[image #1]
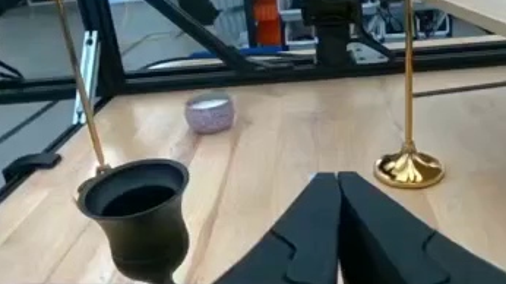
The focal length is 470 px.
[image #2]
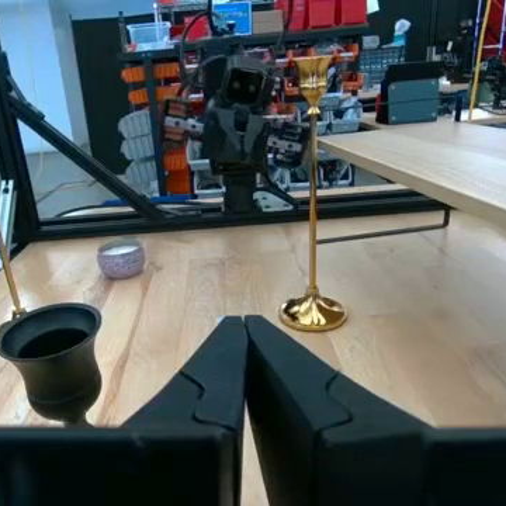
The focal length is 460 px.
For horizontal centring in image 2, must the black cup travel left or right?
Right.
